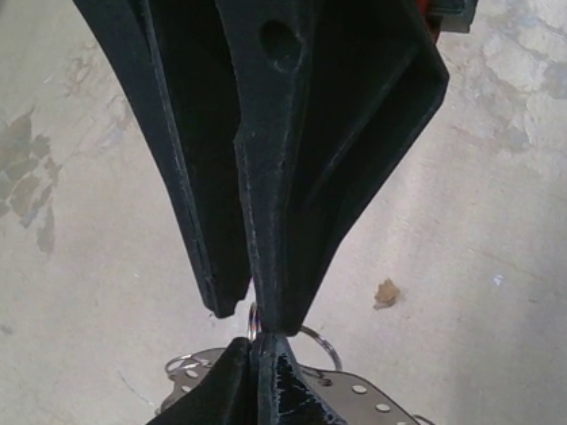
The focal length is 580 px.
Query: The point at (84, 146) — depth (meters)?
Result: 0.399
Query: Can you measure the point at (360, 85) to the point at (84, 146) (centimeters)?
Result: 30.4
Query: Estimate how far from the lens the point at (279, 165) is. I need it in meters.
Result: 0.120
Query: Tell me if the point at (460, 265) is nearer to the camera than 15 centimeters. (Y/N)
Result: N
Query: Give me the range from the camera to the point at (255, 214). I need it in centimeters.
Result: 12.9
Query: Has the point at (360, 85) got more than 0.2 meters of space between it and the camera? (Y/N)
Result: N
